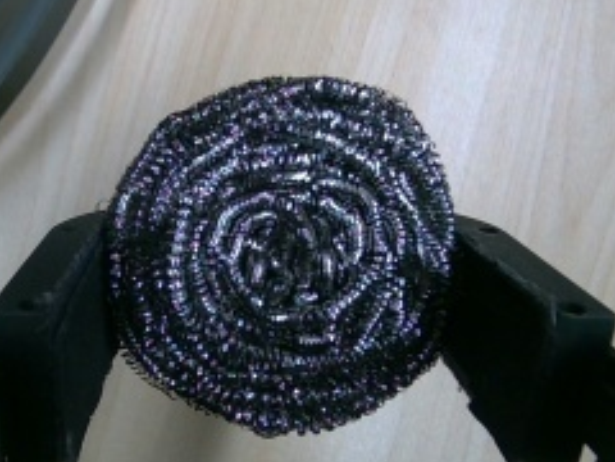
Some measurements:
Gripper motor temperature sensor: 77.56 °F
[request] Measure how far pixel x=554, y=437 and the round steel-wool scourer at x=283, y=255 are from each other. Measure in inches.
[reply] ~1.6 inches
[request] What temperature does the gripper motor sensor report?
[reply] 77.56 °F
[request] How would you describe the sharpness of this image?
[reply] The image is somewhat soft and grainy, with limited fine detail.
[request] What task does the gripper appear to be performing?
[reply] The gripper appears to be grasping or holding a round metal scourer.
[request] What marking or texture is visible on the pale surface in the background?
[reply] A light wood-grain pattern
